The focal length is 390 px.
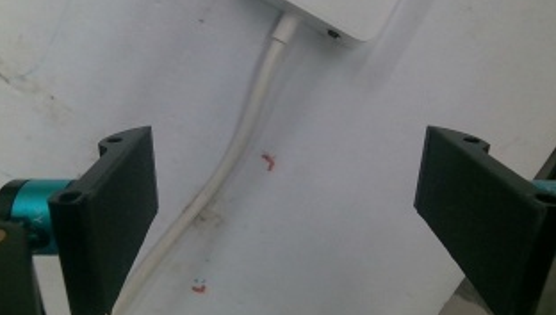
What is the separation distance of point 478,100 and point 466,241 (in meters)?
0.17

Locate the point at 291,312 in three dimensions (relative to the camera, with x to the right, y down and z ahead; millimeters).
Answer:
(8, 101, 255)

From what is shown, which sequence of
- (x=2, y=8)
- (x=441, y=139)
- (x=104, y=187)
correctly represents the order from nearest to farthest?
(x=104, y=187) < (x=441, y=139) < (x=2, y=8)

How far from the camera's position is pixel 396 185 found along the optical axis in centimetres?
24.2

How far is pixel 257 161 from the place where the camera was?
23.7 cm

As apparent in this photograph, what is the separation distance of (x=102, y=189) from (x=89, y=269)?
0.02 m

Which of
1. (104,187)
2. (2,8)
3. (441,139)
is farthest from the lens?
(2,8)

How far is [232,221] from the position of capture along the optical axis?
0.799ft

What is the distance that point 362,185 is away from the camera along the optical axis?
9.50 inches

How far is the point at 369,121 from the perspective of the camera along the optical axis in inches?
9.23

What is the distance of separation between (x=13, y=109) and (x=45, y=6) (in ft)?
0.22

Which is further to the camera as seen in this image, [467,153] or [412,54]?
[412,54]

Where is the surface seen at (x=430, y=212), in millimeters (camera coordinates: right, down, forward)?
(44, 16, 115)

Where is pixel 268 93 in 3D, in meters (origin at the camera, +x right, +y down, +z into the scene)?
(-0.006, -0.038, 0.228)

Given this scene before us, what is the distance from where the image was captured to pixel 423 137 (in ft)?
0.78

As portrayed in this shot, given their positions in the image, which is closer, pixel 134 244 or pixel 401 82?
pixel 134 244

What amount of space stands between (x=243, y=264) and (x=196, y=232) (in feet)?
0.12

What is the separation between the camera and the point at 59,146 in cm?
23.3

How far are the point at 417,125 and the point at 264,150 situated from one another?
93 mm

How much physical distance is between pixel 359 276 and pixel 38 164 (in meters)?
0.22

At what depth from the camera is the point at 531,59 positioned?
230 millimetres

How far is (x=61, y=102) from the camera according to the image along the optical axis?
0.23 m

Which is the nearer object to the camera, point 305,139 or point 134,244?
point 134,244
